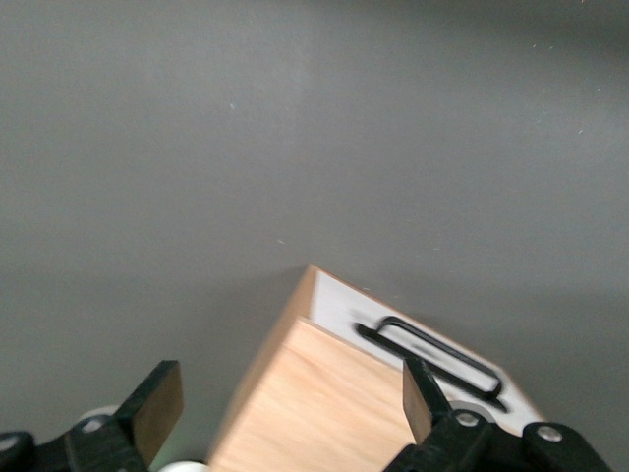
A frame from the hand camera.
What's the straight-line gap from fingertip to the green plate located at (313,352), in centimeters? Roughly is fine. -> I don't see the green plate anywhere in the frame.
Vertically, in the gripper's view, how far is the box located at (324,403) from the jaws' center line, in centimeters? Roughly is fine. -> Estimate: 12 cm down.
